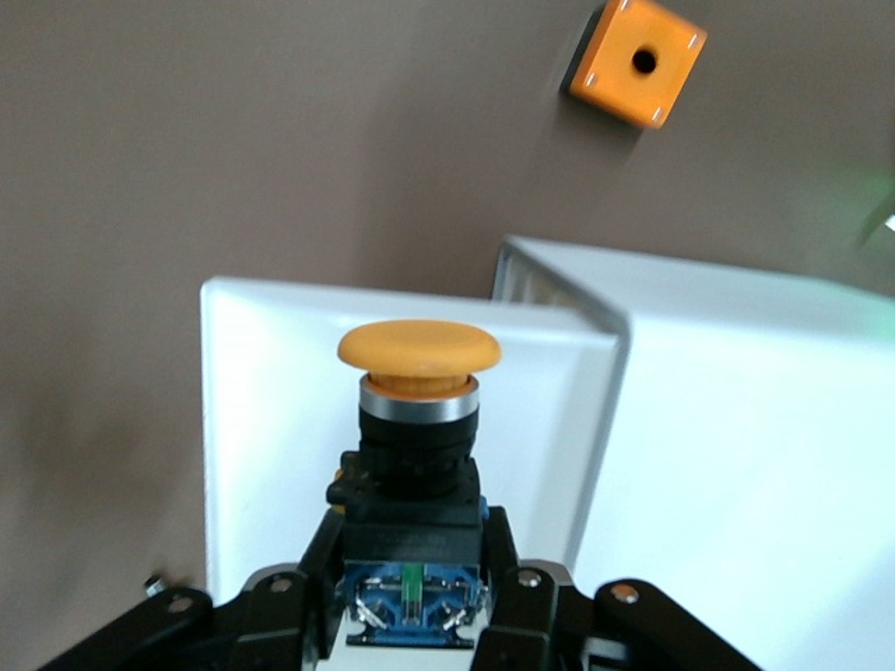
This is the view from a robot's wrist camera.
> wondering how long the yellow button at x=414, y=357 is
(a) 2.1 cm
(b) 7.3 cm
(c) 3.9 cm
(d) 1.1 cm
c
> Camera-to-yellow button at x=414, y=357 range?
(a) 12.8 cm
(b) 18.5 cm
(c) 26.6 cm
(d) 8.9 cm
a
